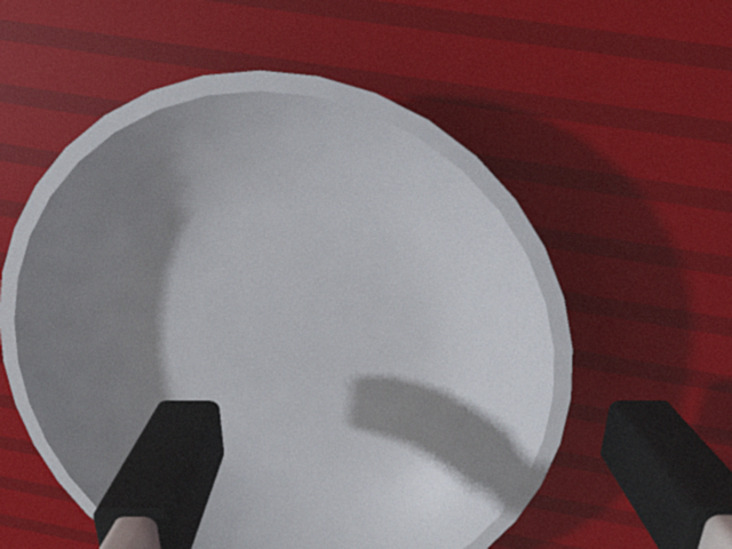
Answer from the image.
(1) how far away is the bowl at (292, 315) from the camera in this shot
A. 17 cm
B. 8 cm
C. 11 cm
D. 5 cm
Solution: C.
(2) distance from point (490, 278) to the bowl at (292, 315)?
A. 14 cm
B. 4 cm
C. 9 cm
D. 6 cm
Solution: B.
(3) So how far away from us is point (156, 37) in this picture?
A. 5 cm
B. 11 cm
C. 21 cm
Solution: B.
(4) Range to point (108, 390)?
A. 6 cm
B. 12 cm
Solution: B.
